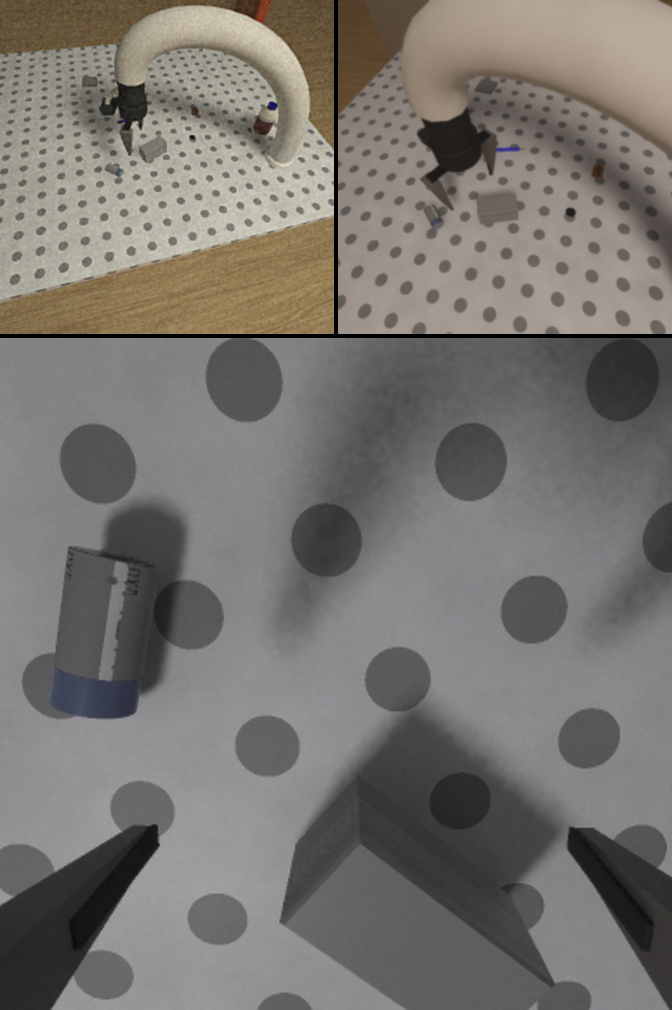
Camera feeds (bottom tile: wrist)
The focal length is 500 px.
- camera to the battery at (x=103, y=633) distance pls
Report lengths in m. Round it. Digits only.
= 0.16
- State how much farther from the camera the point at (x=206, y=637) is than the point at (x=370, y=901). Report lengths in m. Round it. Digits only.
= 0.04
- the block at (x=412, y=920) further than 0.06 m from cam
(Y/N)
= Y
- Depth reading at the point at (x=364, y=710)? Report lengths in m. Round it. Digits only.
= 0.18
